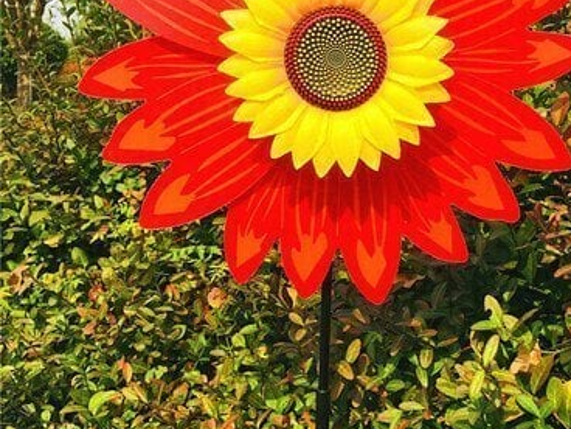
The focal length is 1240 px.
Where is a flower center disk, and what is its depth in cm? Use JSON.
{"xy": [335, 58], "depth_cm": 83.0}
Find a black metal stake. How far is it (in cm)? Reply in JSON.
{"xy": [321, 401], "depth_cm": 93.5}
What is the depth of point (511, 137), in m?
0.848
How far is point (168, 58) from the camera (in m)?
0.857
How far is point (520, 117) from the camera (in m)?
0.848
